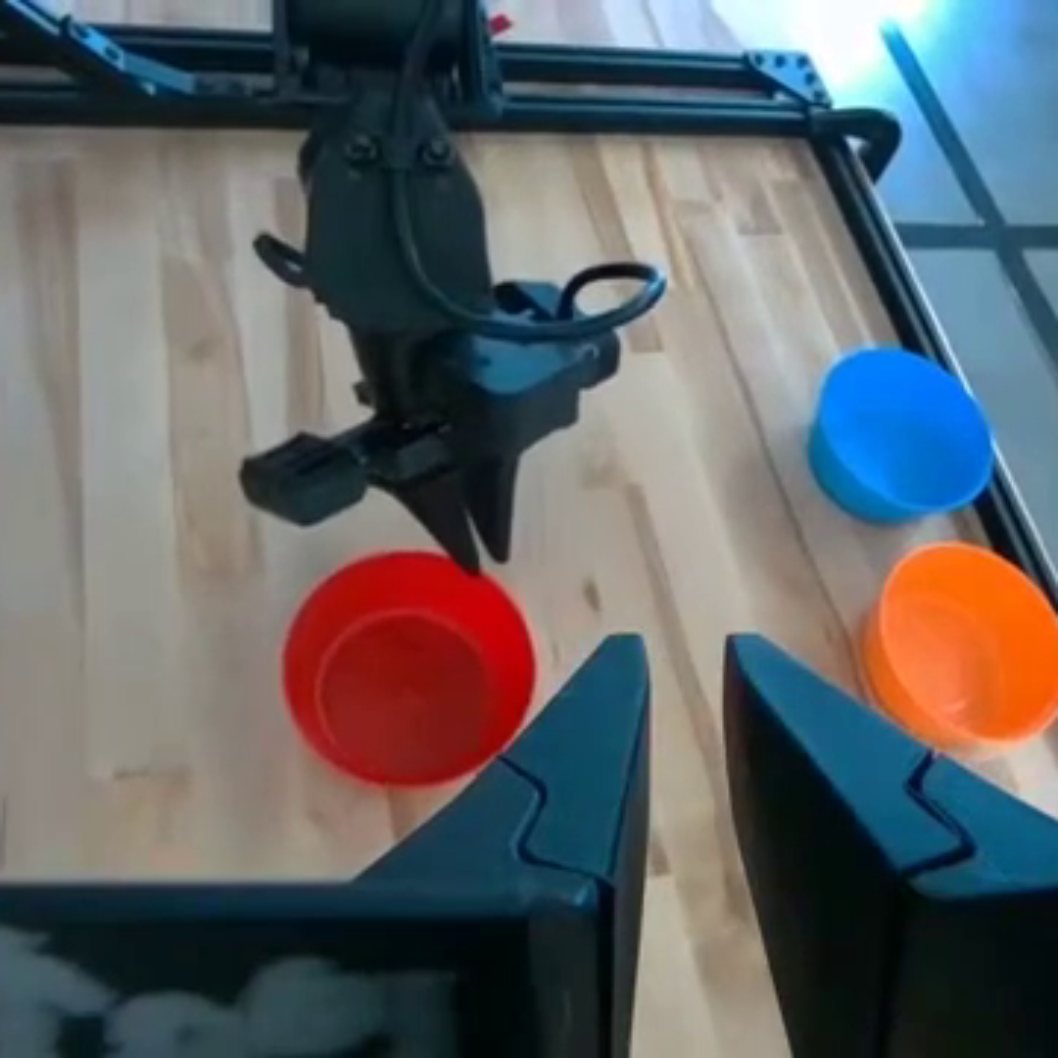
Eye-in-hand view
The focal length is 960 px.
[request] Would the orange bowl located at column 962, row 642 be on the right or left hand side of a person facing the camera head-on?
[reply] Left.
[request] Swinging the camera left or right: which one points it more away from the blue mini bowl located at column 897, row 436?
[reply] Left.
